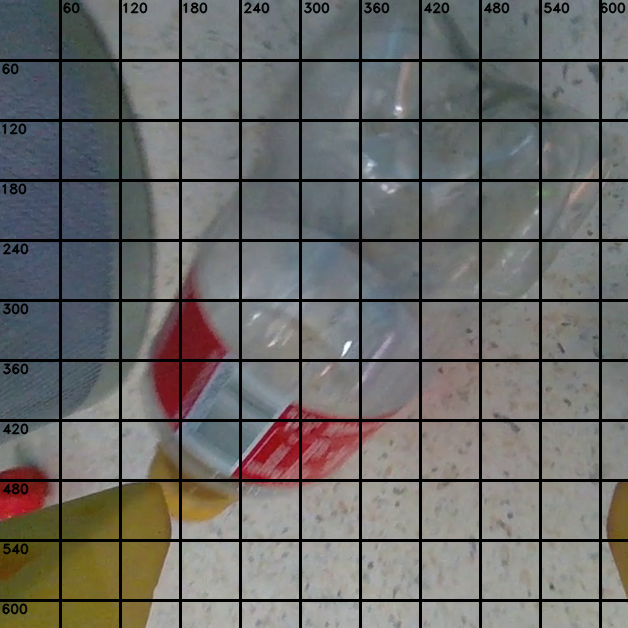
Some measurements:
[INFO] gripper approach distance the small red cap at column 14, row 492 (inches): 6.0
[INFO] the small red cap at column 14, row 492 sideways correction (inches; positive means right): -8.5
